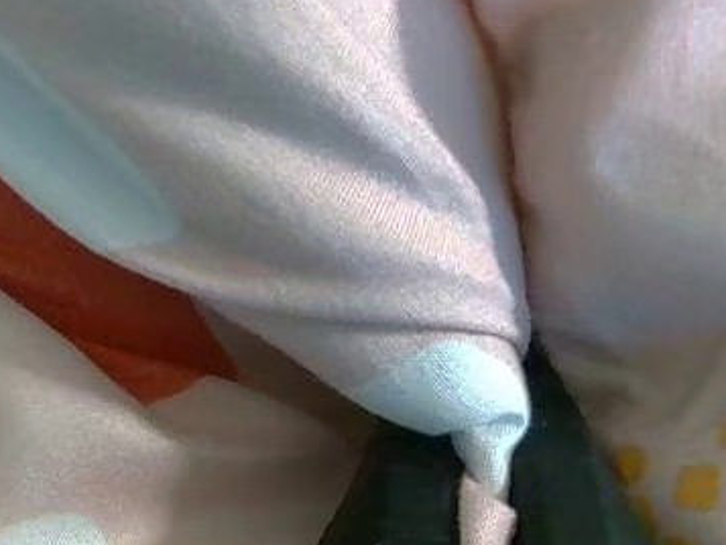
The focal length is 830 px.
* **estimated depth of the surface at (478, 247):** 73 millimetres
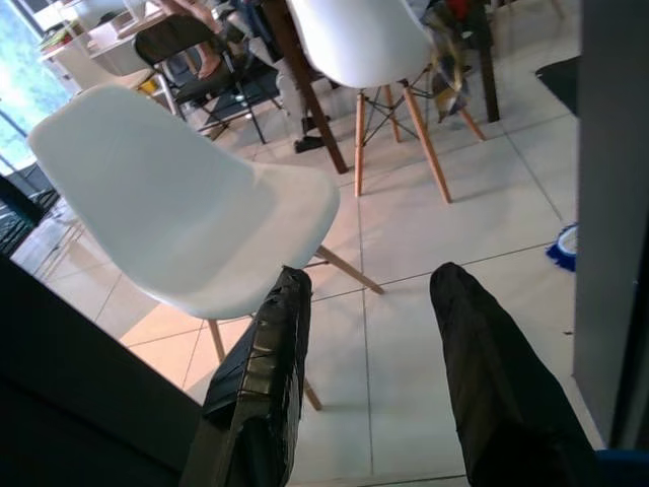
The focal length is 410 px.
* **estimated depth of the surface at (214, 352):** 1211 millimetres
